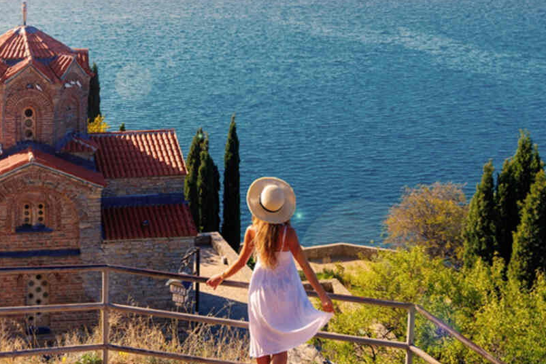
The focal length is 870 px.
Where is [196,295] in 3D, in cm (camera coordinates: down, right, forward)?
(378, -255, 2904)

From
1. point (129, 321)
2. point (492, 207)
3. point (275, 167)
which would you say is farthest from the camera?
point (275, 167)

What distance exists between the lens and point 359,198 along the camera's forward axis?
59.5 m

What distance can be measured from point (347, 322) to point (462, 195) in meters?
23.1

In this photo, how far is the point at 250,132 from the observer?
236 ft

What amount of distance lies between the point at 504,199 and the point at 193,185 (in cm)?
1441

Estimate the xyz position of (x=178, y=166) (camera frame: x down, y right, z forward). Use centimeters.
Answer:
(-51, -317, 2894)

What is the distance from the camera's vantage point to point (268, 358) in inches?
327

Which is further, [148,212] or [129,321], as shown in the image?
[148,212]

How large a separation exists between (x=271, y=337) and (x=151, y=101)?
72.3 metres

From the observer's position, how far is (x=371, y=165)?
65.7m

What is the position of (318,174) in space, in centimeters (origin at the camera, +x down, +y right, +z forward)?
(-58, 328, 6332)

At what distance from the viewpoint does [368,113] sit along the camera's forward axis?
260 feet

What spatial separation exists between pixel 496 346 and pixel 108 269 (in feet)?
60.0

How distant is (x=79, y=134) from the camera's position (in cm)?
2889

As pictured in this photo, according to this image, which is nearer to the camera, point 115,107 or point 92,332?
point 92,332

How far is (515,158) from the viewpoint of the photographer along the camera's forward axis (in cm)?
3812

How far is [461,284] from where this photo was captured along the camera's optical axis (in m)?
28.8

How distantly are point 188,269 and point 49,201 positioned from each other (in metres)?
5.24

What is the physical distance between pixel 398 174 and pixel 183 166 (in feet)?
121

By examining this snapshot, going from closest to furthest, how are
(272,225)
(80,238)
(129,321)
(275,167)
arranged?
1. (272,225)
2. (129,321)
3. (80,238)
4. (275,167)

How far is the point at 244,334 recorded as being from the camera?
82.7ft

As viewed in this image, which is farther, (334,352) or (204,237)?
(204,237)
